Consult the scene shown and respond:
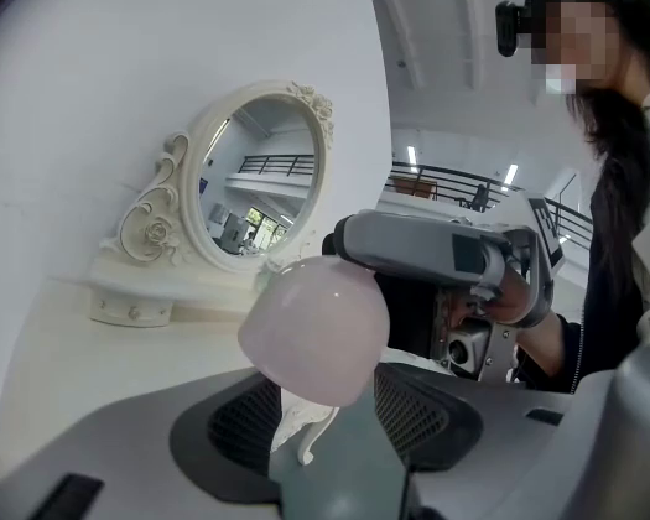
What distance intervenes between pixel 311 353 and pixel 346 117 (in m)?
0.942

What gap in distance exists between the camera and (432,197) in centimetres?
309.9

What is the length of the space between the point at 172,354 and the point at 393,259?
1.454ft

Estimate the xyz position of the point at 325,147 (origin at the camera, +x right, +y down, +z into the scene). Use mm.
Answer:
(-3, -452, 694)

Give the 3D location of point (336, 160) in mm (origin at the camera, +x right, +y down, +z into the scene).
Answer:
(46, -443, 776)

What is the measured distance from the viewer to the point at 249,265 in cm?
61.0

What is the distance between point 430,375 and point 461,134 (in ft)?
17.582

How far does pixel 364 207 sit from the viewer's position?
1.201 meters

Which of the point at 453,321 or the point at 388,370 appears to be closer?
the point at 388,370

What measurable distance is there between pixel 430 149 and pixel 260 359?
5.653 m

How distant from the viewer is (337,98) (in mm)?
629

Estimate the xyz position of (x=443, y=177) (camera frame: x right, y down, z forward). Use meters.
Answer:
(2.283, -1.637, 3.096)

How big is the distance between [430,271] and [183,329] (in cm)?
51.5

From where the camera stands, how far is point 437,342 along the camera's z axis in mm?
113

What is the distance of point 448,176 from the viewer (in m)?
3.053

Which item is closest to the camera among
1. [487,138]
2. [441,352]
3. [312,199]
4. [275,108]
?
[441,352]

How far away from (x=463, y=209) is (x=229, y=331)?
132.16 inches

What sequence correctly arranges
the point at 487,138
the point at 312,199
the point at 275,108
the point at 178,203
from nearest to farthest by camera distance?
the point at 178,203 < the point at 275,108 < the point at 312,199 < the point at 487,138

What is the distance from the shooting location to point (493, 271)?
85 mm

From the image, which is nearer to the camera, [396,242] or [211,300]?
[396,242]

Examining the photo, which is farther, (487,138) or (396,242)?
(487,138)

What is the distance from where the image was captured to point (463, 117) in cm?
289.1

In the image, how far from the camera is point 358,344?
77mm
